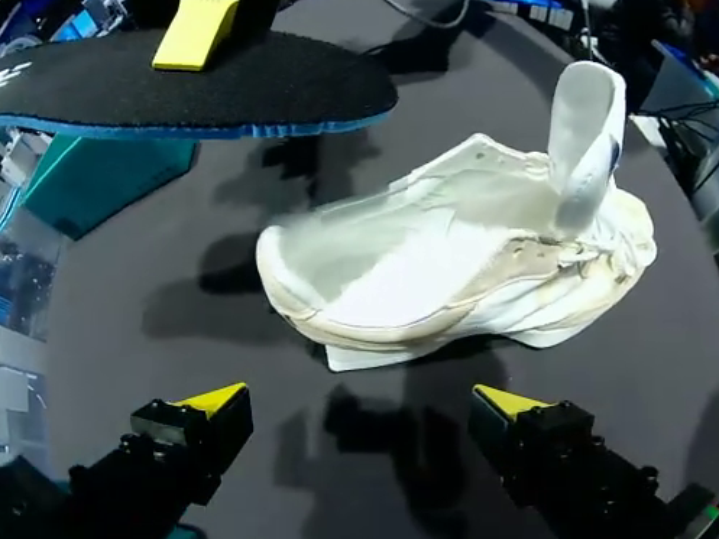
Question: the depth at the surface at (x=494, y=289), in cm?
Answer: 12.5 cm

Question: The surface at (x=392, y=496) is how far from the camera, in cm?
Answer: 17.1 cm

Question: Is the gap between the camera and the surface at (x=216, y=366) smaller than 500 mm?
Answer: Yes

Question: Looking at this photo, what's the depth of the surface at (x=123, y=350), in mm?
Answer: 258 mm

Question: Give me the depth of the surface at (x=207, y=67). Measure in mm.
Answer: 84 mm

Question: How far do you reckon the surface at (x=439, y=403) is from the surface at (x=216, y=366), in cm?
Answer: 18.3 cm

